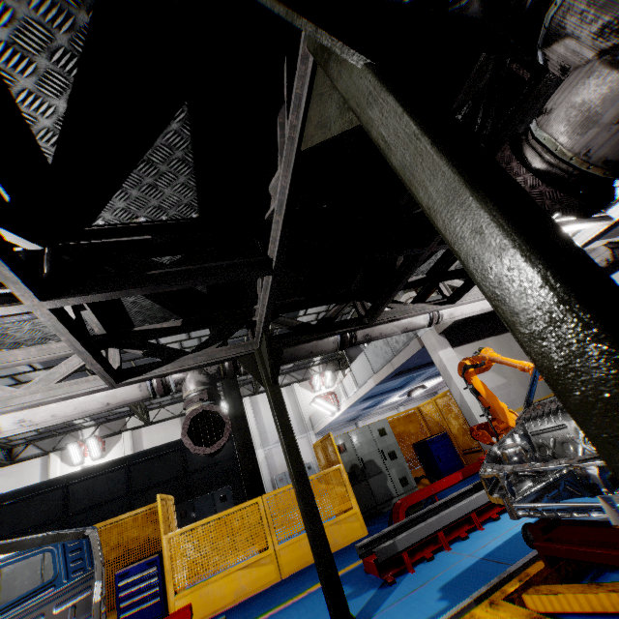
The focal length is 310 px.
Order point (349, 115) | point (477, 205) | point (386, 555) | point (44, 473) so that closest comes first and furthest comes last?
1. point (477, 205)
2. point (349, 115)
3. point (386, 555)
4. point (44, 473)

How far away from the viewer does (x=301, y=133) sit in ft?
6.50

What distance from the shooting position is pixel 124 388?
4.22 metres

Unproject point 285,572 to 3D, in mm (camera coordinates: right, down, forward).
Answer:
(-475, 5266, 6207)

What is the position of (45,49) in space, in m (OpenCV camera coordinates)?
(-1.57, -1.55, 1.85)

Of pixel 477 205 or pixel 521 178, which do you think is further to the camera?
pixel 521 178

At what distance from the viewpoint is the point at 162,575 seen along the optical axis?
638 centimetres

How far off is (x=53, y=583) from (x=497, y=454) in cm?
419

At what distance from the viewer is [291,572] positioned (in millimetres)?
6219

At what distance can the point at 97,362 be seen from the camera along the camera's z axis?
347 cm

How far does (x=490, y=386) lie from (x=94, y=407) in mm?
9934

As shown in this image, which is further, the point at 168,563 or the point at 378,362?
the point at 378,362

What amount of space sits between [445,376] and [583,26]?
9063 millimetres

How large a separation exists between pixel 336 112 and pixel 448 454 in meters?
10.3

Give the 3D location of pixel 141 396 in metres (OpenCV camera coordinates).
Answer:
(-2.35, 1.21, 4.33)

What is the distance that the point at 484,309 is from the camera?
6711 mm

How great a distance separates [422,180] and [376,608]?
4.66 metres

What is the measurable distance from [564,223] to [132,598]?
33.5ft

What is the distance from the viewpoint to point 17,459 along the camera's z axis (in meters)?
19.0

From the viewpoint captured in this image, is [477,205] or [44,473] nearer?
[477,205]

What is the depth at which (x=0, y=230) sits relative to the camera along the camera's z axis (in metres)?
2.12

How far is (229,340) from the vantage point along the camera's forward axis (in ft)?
56.5

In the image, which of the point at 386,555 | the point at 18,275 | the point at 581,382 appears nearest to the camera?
the point at 581,382
